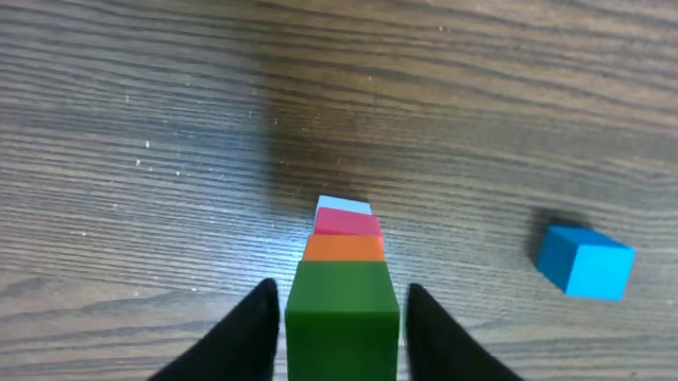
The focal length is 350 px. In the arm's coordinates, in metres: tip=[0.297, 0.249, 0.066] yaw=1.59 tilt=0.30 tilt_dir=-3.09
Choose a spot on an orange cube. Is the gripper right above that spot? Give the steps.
Orange cube: pixel (343, 247)
Where the gripper would land: (338, 300)
Gap right in the picture ≈ 0.001 m
Gap up in the picture ≈ 0.011 m
Picture right, in the arm's axes = (cos(yaw), sin(yaw)) = (cos(1.59), sin(1.59)) = (-0.019, 1.000)
Picture up, in the arm's axes = (-sin(yaw), cos(yaw)) = (-1.000, -0.019)
Move = gap right × picture right + gap up × picture up = 0.001 × (-0.019, 1.000) + 0.011 × (-1.000, -0.019) = (-0.011, 0.001) m
Target = tip + move = (0.297, 0.249) + (-0.011, 0.001) = (0.286, 0.250) m
Distance to move = √((-0.011)² + 0.001²) = 0.011 m
Lined up (within 0.02 m)? 0.011 < 0.02, so yes
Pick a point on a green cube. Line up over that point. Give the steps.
Green cube: pixel (341, 302)
Where the gripper would land: (338, 300)
Gap right in the picture ≈ 0.001 m
Gap up in the picture ≈ 0.008 m
Picture right, in the arm's axes = (cos(yaw), sin(yaw)) = (cos(1.59), sin(1.59)) = (-0.019, 1.000)
Picture up, in the arm's axes = (-sin(yaw), cos(yaw)) = (-1.000, -0.019)
Move = gap right × picture right + gap up × picture up = 0.001 × (-0.019, 1.000) + 0.008 × (-1.000, -0.019) = (-0.008, 0.001) m
Target = tip + move = (0.297, 0.249) + (-0.008, 0.001) = (0.289, 0.250) m
Distance to move = √((-0.008)² + 0.001²) = 0.008 m
Lined up before moving (within 0.02 m)? 0.008 < 0.02, so yes
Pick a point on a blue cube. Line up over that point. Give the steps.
Blue cube: pixel (583, 260)
Where the gripper would land: (338, 300)
Gap right in the picture ≈ 0.111 m
Gap up in the picture ≈ -0.008 m (measured parallel to the ground, though from here the point appears above the landing spot)
Picture right, in the arm's axes = (cos(yaw), sin(yaw)) = (cos(1.59), sin(1.59)) = (-0.019, 1.000)
Picture up, in the arm's axes = (-sin(yaw), cos(yaw)) = (-1.000, -0.019)
Move = gap right × picture right + gap up × picture up = 0.111 × (-0.019, 1.000) + (-0.008) × (-1.000, -0.019) = (0.006, 0.111) m
Target = tip + move = (0.297, 0.249) + (0.006, 0.111) = (0.303, 0.360) m
Distance to move = √(0.006² + 0.111²) = 0.111 m
Lined up before moving (within 0.02 m)? 0.111 ≥ 0.02, so no
